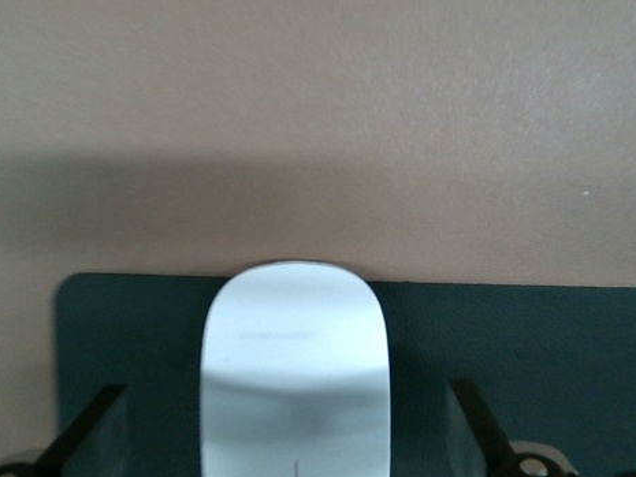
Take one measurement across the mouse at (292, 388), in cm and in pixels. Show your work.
Actual span ≈ 5.8 cm
Edges: (200, 388), (389, 388)
Span in pixels = 389 - 200 = 189 px
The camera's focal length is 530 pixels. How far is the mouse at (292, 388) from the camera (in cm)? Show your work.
Depth = focal length · actual span / span in pixels = 530 · 5.8 / 189 = 16.3 cm
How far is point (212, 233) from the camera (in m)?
0.18
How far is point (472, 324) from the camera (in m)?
0.18
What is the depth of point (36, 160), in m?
0.17
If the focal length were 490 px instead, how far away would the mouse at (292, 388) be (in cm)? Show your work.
Depth = focal length · actual span / span in pixels = 490 · 5.8 / 189 = 15.0 cm
